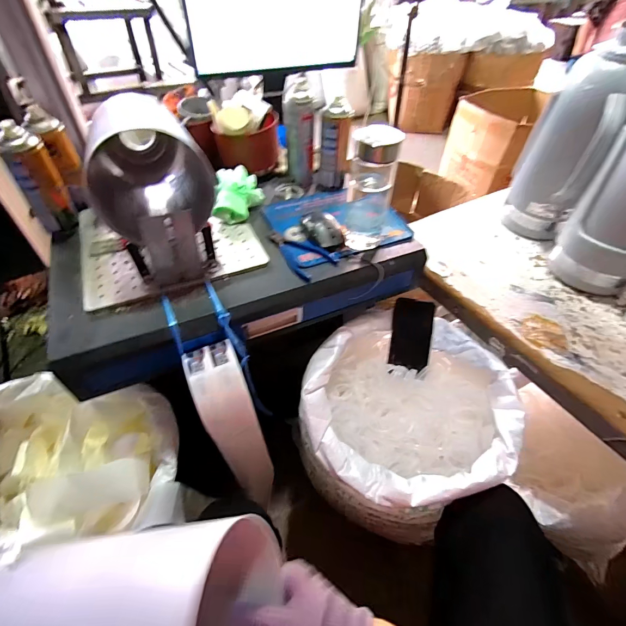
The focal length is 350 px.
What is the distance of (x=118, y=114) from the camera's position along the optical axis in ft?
1.754

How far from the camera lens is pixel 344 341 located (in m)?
0.678

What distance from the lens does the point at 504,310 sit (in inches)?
26.15

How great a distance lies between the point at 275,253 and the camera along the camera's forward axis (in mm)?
631

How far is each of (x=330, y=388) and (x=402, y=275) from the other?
0.268m

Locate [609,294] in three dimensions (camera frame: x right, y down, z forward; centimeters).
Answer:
(59.7, -3.7, 70.1)

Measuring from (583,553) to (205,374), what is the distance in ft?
3.224

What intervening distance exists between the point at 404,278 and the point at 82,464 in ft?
2.318

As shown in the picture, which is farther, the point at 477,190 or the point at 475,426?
the point at 477,190

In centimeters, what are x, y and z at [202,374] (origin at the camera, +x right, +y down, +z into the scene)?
(-15.7, 8.8, 49.5)

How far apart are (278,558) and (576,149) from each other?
842mm

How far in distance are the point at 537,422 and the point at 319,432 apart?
63.0cm

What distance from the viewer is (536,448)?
845 mm

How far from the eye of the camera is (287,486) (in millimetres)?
963

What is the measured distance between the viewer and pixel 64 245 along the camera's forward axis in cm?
62.1

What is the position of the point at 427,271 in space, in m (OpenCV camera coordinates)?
(0.242, -0.087, 0.741)

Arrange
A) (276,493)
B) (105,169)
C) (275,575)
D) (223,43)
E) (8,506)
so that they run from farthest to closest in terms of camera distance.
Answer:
(276,493)
(223,43)
(8,506)
(105,169)
(275,575)

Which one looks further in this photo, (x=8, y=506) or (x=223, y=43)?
(x=223, y=43)

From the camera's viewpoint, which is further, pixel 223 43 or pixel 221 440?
pixel 223 43

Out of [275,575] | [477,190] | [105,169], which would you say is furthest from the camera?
[477,190]

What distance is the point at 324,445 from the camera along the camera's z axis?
1.933ft

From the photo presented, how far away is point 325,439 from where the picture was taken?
0.598 m

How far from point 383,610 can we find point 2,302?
177.9cm
